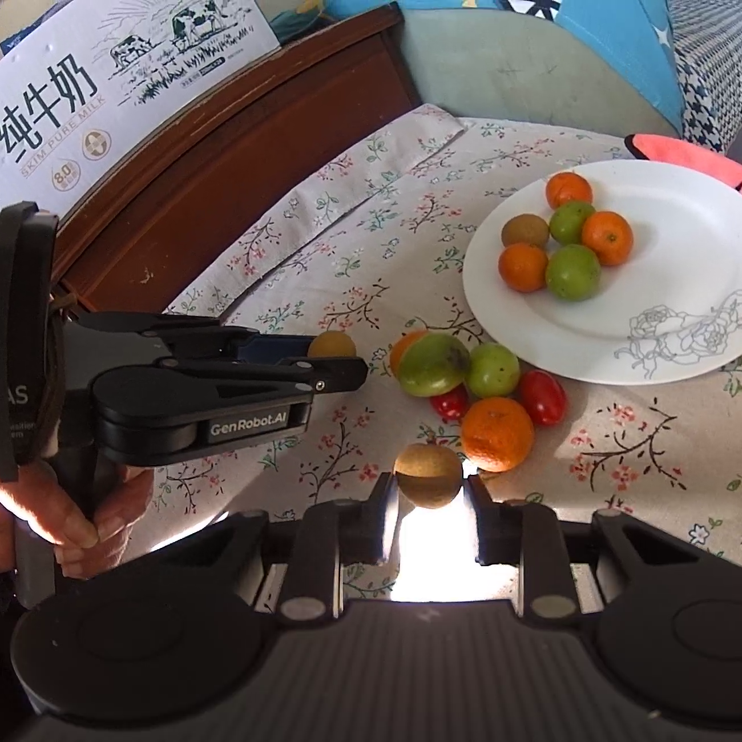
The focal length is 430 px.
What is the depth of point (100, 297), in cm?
30.3
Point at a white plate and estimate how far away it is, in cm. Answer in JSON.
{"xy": [701, 287], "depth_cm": 20.0}
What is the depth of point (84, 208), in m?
0.246
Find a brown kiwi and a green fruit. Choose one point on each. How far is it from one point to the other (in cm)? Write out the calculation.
Brown kiwi: pixel (428, 470), depth ≈ 14.1 cm
Green fruit: pixel (434, 362), depth ≈ 19.0 cm
Gap in the image plane ≈ 3.9 cm
Depth gap = 19.0 - 14.1 = 4.9 cm
Distance = √(gap in the image plane² + depth gap²) = √(3.9² + 4.9²) = 6.3 cm
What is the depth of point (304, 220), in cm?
38.6
